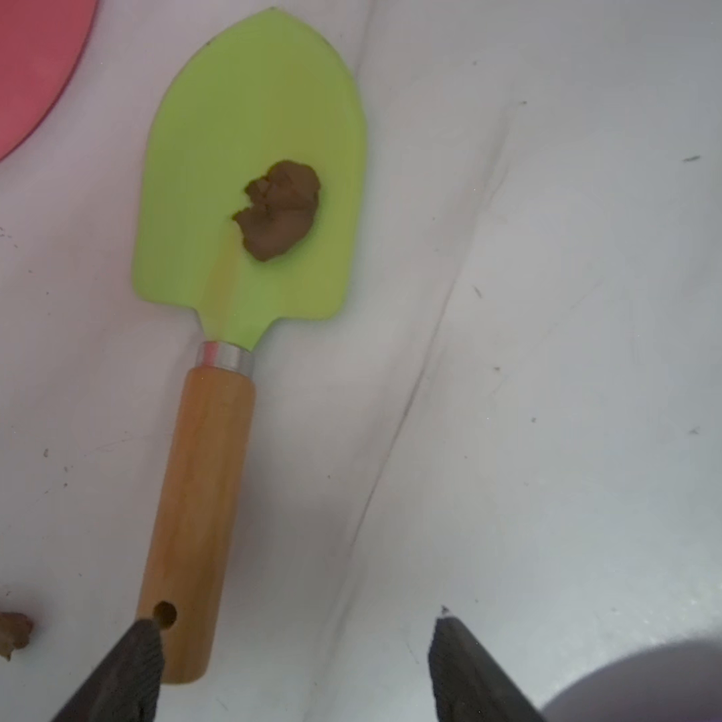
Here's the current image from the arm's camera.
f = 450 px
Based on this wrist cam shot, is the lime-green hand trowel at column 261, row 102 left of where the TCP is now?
Yes.
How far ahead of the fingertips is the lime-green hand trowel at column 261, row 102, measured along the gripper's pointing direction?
That'd be 10.5 cm.
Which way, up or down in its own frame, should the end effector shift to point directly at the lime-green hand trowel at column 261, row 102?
It's up in the gripper's frame.
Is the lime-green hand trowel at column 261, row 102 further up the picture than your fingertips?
Yes.
